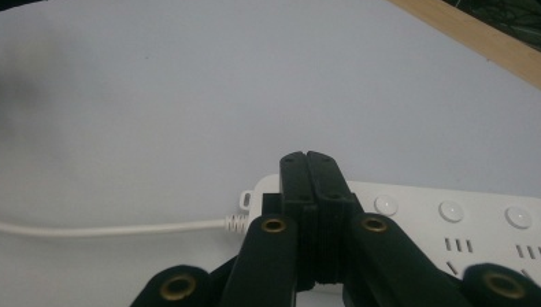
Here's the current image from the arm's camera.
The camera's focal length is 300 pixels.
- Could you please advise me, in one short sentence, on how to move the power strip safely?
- Please unplug it first and lift it by its body rather than pulling on the cord.
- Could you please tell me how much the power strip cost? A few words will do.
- Sorry, the photo can't tell.
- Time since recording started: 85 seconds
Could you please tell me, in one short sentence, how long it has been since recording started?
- It has been 85 seconds since recording started.
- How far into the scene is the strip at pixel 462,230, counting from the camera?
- I'd estimate 18.2 cm.
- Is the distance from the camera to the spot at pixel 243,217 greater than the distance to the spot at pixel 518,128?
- nope
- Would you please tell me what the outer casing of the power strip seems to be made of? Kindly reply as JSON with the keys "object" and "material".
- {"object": "power strip casing", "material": "plastic"}
